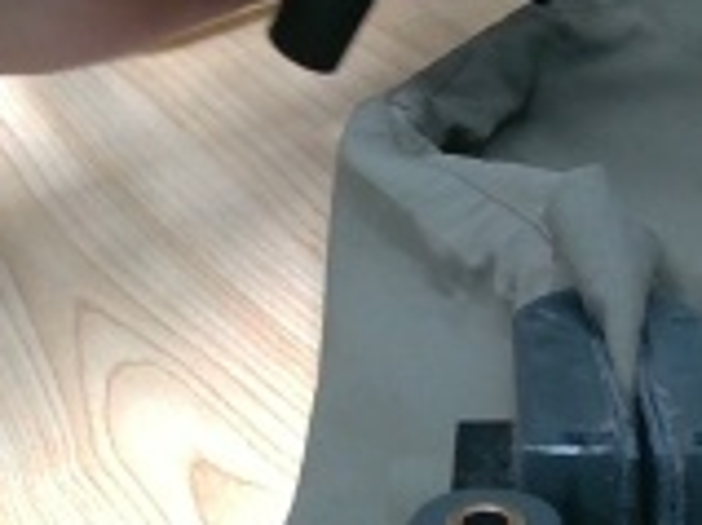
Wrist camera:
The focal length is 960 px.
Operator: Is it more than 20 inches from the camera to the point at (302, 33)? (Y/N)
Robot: N
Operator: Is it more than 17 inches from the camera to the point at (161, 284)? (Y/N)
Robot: N
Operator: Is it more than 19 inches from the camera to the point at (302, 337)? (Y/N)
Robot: N
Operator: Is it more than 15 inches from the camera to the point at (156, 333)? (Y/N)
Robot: N
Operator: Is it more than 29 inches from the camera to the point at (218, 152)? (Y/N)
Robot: N
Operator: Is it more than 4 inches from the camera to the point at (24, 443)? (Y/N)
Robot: Y
